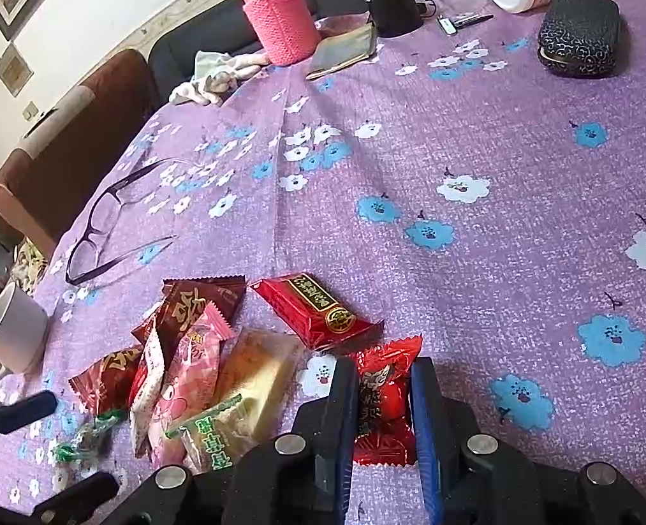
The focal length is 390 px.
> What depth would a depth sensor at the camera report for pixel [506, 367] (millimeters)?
132 mm
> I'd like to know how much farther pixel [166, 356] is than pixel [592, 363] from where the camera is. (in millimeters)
71 mm
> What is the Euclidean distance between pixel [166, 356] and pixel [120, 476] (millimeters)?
90 mm
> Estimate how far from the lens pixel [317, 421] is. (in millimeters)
93 mm
